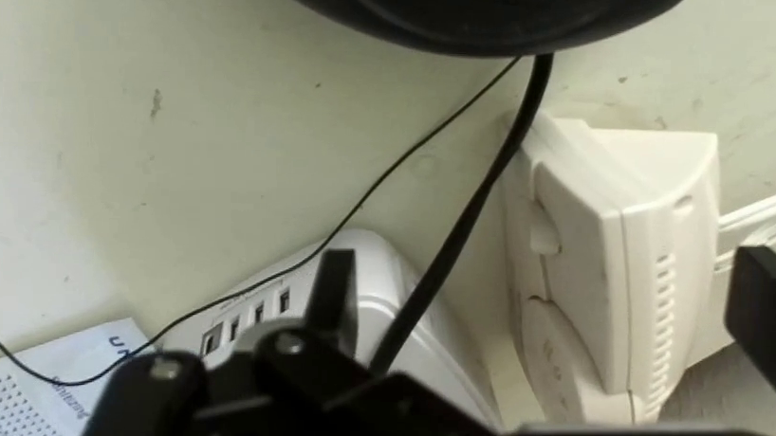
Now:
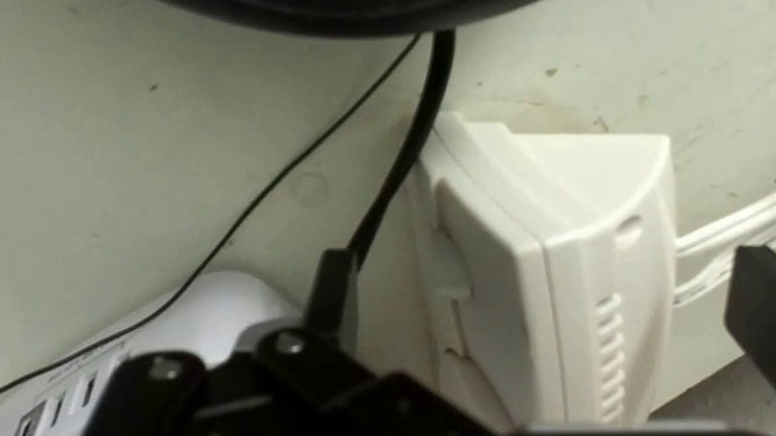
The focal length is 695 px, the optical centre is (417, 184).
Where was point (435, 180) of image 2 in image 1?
[535, 162]
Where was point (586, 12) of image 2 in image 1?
[654, 33]
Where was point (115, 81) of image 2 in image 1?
[290, 80]
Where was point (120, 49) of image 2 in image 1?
[296, 57]
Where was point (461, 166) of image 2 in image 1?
[553, 152]
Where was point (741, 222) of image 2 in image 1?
[772, 206]
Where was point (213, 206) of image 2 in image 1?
[352, 177]
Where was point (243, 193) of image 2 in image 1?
[375, 168]
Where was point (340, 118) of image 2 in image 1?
[454, 112]
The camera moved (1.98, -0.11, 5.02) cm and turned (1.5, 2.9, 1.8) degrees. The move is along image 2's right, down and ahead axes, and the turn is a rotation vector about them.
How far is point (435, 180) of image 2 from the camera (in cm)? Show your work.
In image 1: (535, 162)
Lens distortion: small
Without the rotation = (535, 162) rotated by (-1.5, -2.9, -1.8) degrees = (499, 177)
Shift in x = 499 - 435 = 64 px
Pixels from centre = 499 - 417 = 82 px
Depth = (focal length * move right - pixels from centre * move ahead) / shift = (695 * 1.98 - 82 * 5.02) / 64 = (1376.1 - 411.64) / 64 = 964.46 / 64 = 15.1 cm
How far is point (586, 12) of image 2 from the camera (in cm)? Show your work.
In image 1: (654, 33)
Lens distortion: small
Without the rotation = (654, 33) rotated by (-1.5, -2.9, -1.8) degrees = (610, 47)
Shift in y = 47 - 12 = 35 px
Pixels from centre = 47 - 184 = -137 px
Depth = (focal length * move down - pixels from centre * move ahead) / shift = (695 * (-0.11) - (-137) * 5.02) / 35 = (-76.45 - (-687.74)) / 35 = 611.29 / 35 = 17.5 cm
